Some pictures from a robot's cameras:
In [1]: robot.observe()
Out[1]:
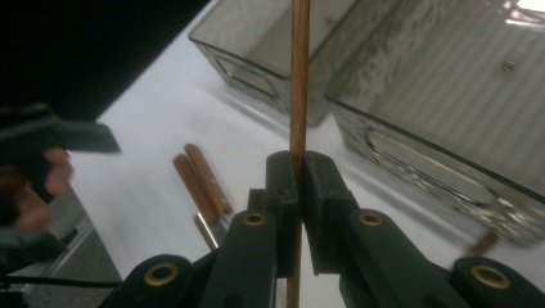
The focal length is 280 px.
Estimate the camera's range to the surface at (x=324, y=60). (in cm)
22.5 cm
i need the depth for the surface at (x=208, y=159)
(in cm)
30.8 cm
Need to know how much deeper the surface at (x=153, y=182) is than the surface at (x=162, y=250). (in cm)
4.5 cm
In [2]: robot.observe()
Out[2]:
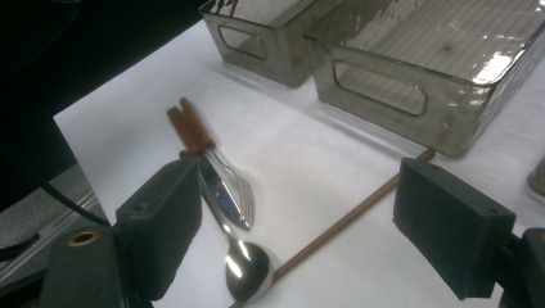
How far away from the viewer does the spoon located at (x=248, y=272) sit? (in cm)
19.4 cm
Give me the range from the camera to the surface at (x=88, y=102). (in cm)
43.6 cm
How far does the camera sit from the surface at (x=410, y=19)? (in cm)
34.3 cm
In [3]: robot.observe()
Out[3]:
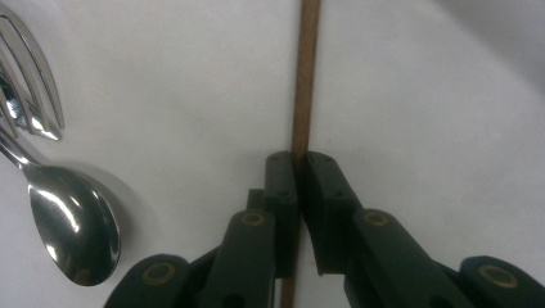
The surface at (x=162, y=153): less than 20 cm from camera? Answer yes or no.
yes
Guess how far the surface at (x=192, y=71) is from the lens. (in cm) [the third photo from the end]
39.0 cm
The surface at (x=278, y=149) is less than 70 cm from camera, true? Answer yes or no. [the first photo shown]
yes
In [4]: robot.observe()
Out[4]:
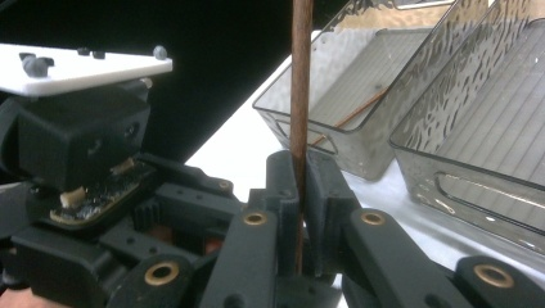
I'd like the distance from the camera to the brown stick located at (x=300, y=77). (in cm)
8.5 cm
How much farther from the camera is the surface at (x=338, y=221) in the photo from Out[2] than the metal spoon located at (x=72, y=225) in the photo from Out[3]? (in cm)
11.0 cm
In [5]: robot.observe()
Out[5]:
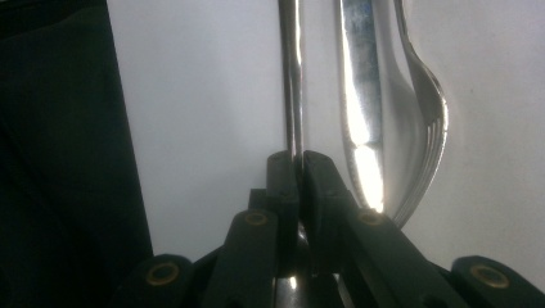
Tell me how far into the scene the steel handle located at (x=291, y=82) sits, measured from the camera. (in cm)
11.7 cm
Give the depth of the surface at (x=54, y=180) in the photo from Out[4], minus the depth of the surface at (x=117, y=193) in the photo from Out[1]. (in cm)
-23.4 cm
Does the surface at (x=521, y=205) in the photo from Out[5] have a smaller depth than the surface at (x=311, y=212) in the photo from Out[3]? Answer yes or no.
no
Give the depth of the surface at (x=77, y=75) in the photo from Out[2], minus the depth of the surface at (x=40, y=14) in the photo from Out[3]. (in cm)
93.8 cm
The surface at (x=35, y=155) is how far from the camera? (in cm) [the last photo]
15.8 cm
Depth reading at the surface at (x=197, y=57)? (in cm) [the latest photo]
12.1 cm
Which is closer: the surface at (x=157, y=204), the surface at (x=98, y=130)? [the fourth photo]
the surface at (x=98, y=130)
